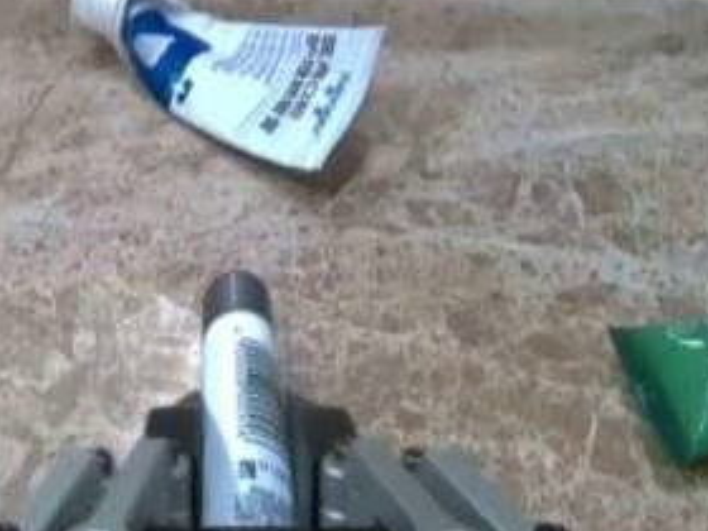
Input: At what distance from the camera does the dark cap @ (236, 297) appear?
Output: Around 0.231 metres.
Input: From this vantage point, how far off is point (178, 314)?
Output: Around 0.260 metres.
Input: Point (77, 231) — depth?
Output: Around 0.284 metres.
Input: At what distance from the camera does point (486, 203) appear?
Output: Around 0.304 metres.
